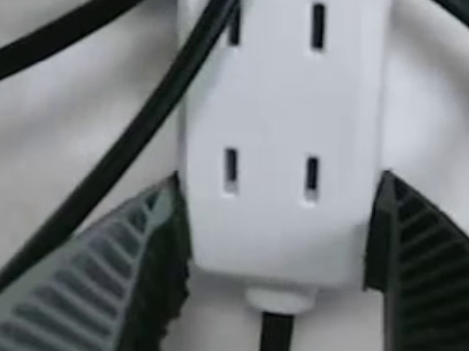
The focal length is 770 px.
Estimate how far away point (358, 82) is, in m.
0.112
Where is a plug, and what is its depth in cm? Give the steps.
Location: (282, 113)
Edge pixels: (183, 128), (379, 140)
Span in the image = sqrt((379 - 183)^2 + (140 - 128)^2) = 196 px
Real span ≈ 3.0 cm
Distance from the camera = focal length * real span / span in the image = 770 * 3.0 / 196 = 11.8 cm
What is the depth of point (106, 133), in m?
0.137
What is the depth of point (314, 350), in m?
0.137
